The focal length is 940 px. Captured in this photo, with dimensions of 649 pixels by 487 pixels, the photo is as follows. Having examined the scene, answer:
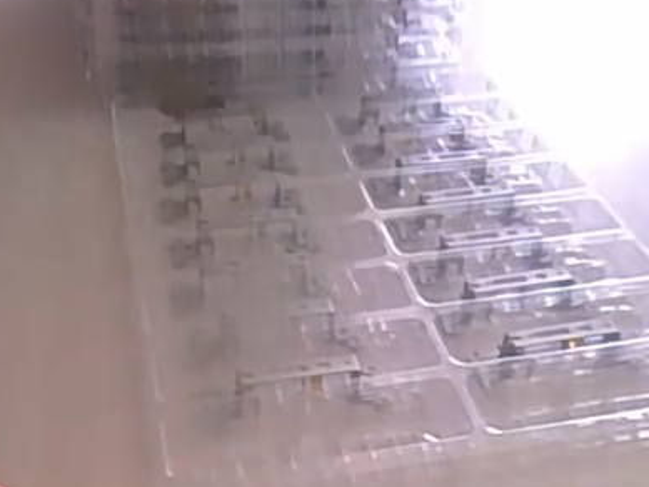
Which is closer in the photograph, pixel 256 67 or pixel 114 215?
pixel 114 215

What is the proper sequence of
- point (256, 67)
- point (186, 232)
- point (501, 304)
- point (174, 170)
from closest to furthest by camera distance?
1. point (501, 304)
2. point (186, 232)
3. point (174, 170)
4. point (256, 67)

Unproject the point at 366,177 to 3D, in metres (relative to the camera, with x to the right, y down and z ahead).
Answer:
(0.032, -0.051, 0.723)

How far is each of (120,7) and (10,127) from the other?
13.6 cm

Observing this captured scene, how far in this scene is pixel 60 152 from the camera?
743 millimetres

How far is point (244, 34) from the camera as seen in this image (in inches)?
31.81

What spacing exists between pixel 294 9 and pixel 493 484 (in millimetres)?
455

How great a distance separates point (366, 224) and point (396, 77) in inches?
10.05

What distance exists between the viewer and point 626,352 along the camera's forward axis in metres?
0.577

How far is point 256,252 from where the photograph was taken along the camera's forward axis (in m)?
0.646

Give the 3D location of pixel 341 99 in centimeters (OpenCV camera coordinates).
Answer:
(1.4, -12.6, 82.0)

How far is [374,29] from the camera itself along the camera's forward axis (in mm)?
849

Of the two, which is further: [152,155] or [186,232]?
[152,155]

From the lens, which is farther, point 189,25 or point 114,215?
point 189,25

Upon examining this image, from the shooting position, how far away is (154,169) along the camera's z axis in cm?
73.8

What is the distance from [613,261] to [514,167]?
128 millimetres

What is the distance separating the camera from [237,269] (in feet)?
2.051

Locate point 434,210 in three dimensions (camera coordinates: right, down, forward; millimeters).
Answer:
(78, -23, 675)

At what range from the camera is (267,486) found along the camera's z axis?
493mm

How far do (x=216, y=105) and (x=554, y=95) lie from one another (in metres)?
0.676

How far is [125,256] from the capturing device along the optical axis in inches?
25.81

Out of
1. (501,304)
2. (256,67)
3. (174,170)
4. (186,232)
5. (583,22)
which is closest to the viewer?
(501,304)

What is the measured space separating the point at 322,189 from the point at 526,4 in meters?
0.702
